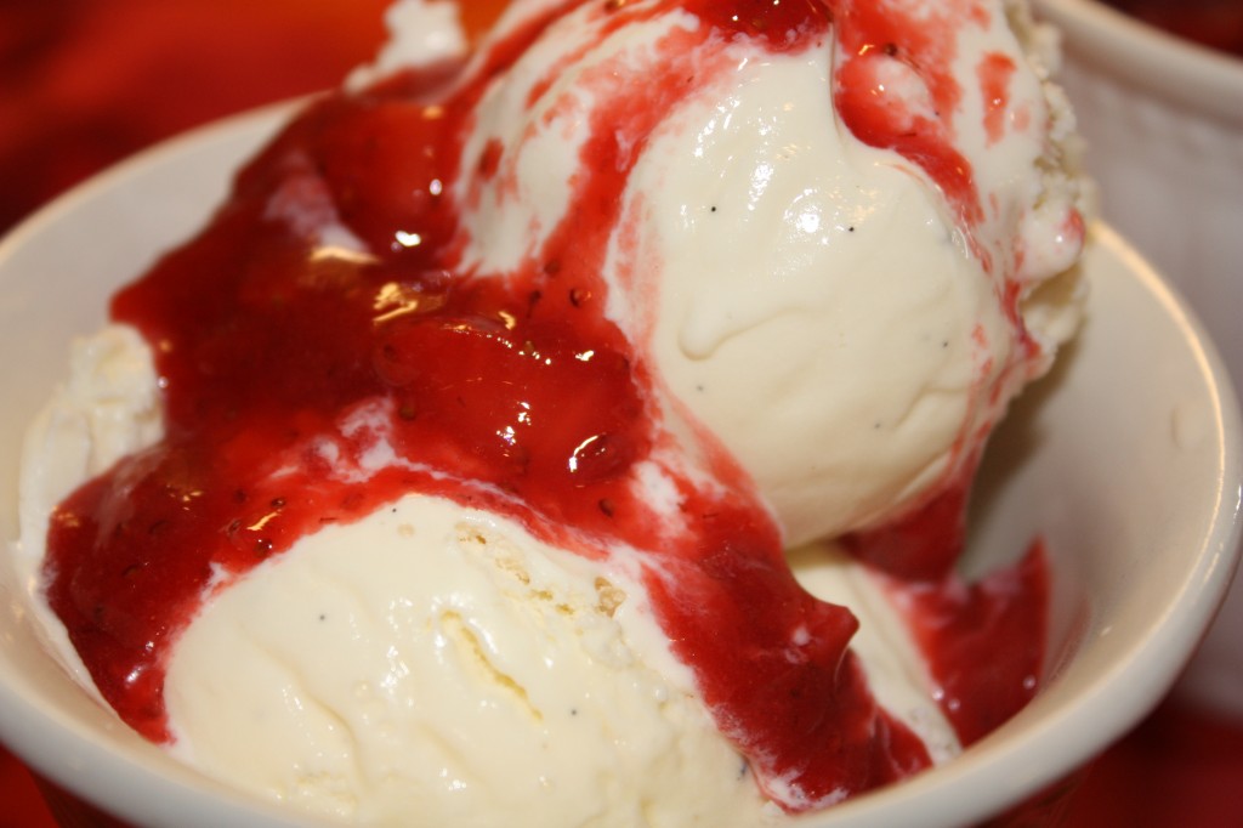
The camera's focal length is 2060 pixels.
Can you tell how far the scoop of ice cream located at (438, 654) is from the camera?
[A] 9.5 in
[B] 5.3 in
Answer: [B]
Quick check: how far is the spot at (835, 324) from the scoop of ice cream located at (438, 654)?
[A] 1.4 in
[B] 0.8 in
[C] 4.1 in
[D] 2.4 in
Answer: [A]
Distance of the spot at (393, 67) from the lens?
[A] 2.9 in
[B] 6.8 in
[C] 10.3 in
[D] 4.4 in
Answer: [B]
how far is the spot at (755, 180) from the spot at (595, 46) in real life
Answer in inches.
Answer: 0.6 in.
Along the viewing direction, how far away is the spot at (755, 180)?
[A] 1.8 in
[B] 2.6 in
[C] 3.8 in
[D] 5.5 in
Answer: [D]
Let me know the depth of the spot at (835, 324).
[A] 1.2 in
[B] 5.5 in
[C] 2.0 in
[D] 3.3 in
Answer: [B]
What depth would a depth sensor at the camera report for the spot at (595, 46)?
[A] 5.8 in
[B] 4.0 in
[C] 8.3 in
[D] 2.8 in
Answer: [A]
